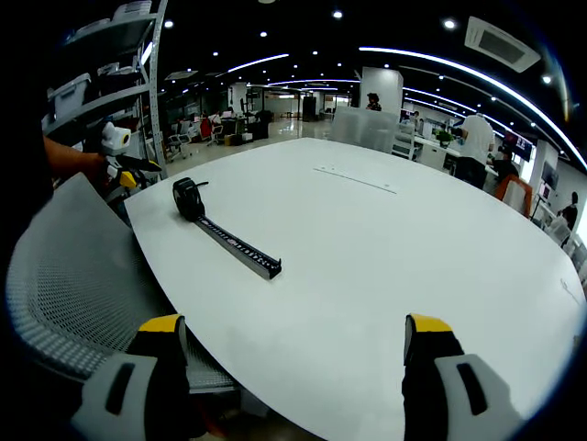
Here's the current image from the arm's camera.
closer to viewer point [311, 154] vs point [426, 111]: point [311, 154]
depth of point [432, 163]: 2.274 m
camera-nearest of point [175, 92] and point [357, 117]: point [357, 117]
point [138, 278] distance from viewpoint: 0.239 m
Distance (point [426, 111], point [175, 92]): 8.485 m
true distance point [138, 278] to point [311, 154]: 0.811 m
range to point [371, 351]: 0.177 m
